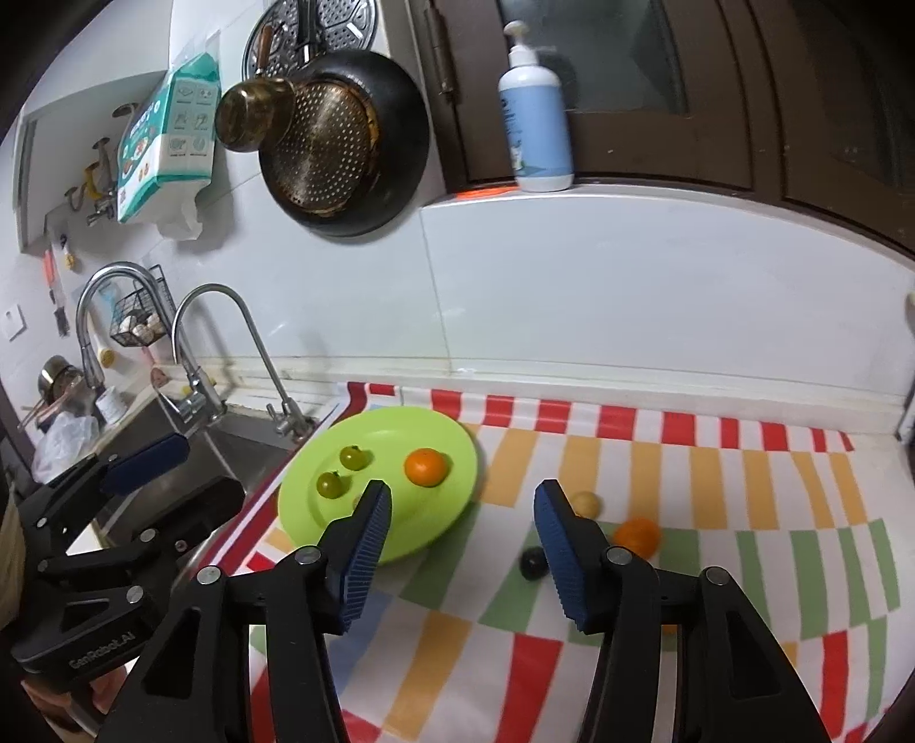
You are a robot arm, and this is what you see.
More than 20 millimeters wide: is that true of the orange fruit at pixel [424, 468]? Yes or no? Yes.
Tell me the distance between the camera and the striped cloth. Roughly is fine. 208 millimeters.
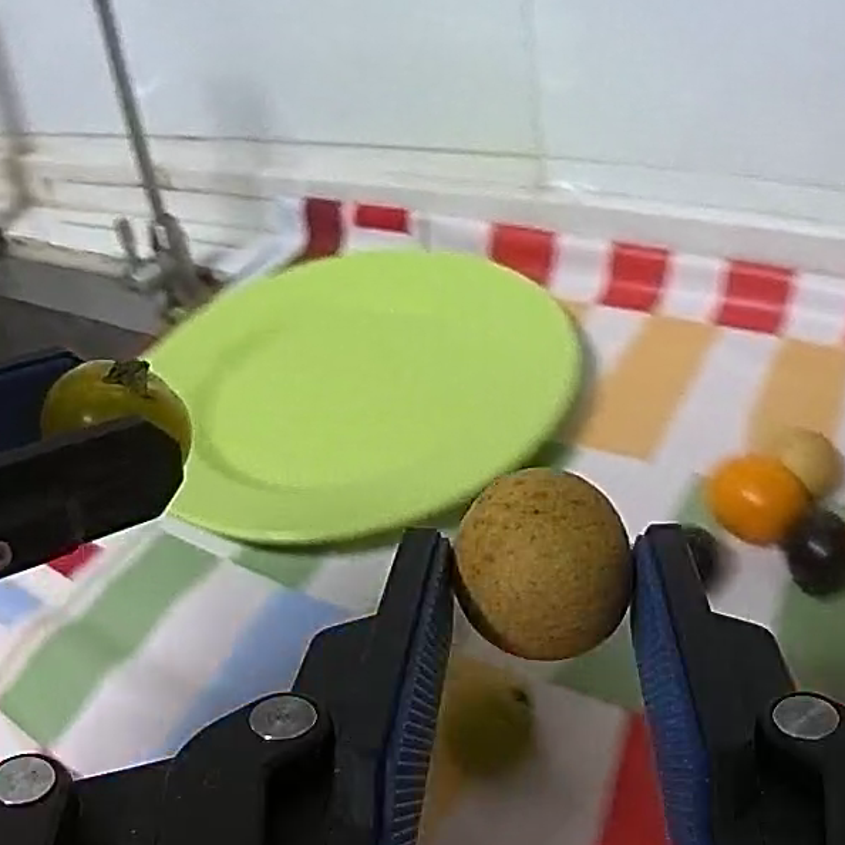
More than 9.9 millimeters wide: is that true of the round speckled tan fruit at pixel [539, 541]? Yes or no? Yes.
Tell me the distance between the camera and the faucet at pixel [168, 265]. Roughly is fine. 508 millimeters.
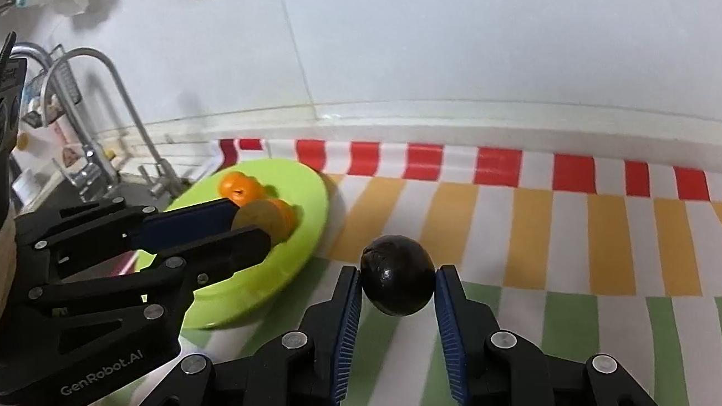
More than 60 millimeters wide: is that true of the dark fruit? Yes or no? No.
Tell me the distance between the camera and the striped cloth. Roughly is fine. 201 millimeters.
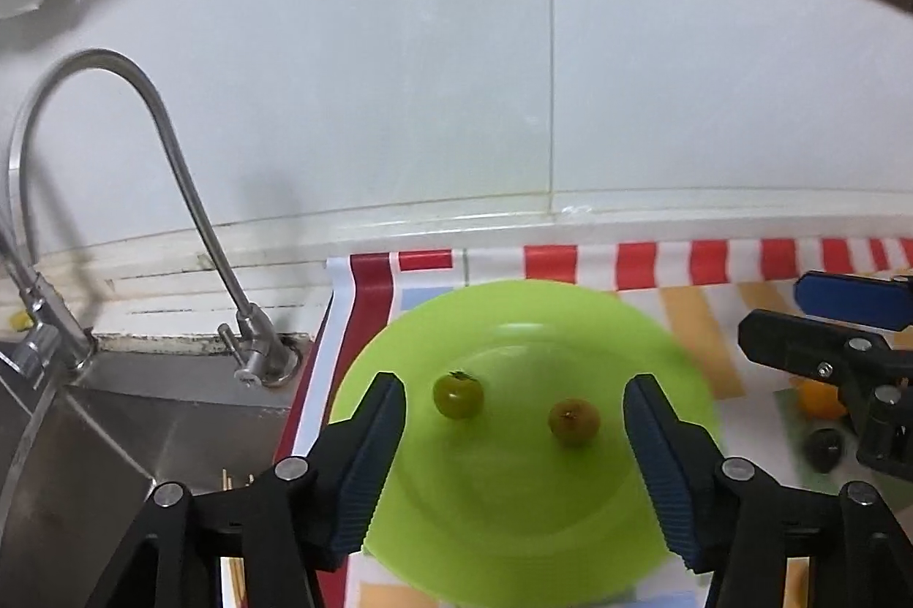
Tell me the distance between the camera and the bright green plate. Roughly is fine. 202 millimeters.
